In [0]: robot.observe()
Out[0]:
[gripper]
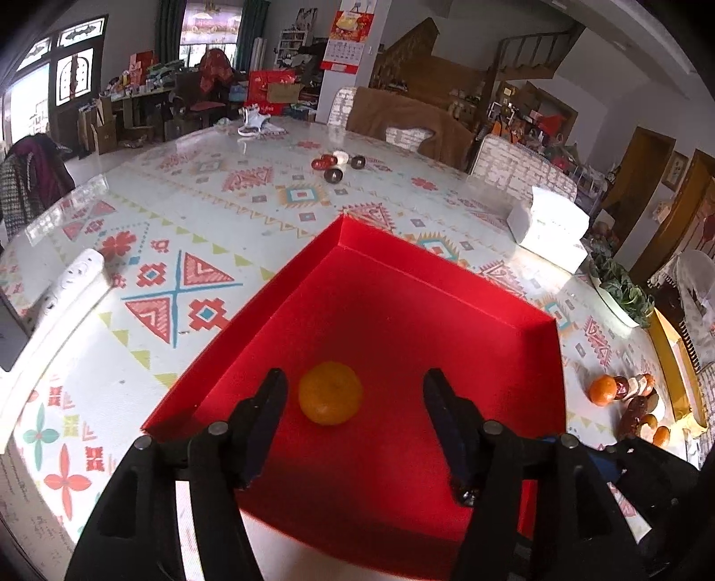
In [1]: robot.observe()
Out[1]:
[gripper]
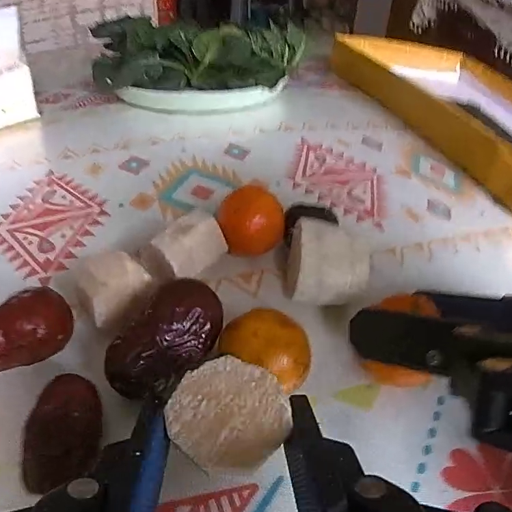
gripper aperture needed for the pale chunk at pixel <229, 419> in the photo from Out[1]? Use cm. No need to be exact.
3
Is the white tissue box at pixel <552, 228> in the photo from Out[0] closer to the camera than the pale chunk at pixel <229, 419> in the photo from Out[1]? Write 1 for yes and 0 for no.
0
